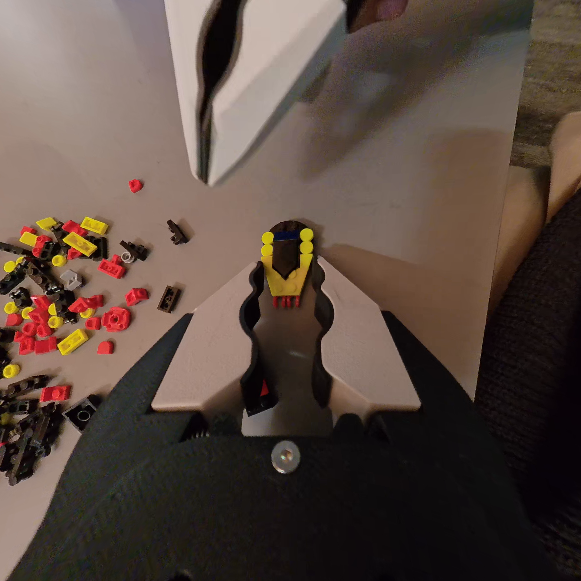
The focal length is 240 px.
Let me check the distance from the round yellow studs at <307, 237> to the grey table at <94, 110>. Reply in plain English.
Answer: Around 204 millimeters.
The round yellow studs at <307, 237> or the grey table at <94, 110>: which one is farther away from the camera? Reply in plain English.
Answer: The grey table, I'd say.
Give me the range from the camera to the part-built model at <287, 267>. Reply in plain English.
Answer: The depth is 141 millimeters.
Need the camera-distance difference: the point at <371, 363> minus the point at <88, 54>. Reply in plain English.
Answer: Around -131 millimeters, I think.
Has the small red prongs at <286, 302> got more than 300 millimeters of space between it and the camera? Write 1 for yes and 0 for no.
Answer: 0
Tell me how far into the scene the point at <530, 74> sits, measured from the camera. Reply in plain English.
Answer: Close to 967 millimeters.
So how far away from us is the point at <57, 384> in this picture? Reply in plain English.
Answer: About 150 millimeters from the camera.
